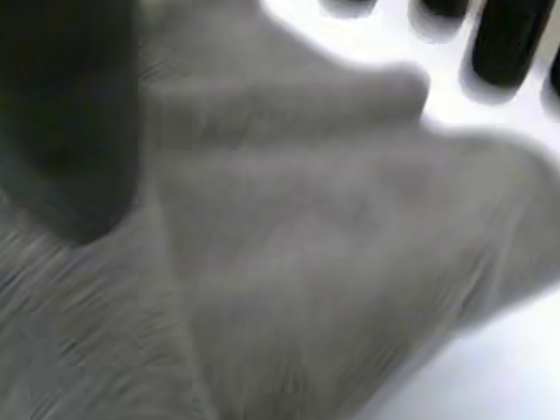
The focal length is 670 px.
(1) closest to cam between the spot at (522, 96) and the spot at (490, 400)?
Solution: Going with the spot at (490, 400).
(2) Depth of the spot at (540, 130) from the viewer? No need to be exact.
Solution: The spot at (540, 130) sits about 56 centimeters away.
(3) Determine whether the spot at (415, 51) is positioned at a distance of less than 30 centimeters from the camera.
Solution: No.
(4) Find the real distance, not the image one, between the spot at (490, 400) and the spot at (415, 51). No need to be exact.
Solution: Just about 39 centimeters.
